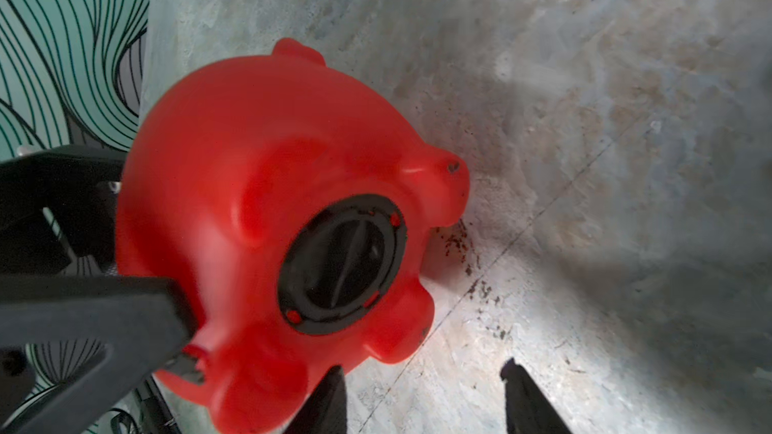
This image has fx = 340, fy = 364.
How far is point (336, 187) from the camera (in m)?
0.09
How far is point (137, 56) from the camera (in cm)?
46.2
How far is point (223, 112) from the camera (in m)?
0.09
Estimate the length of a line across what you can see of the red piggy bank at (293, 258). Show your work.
Actual size ≈ 10.7 cm
Edges: (136, 136), (413, 352)
Apparent size = √((413 - 136)² + (352 - 136)²) = 351 px
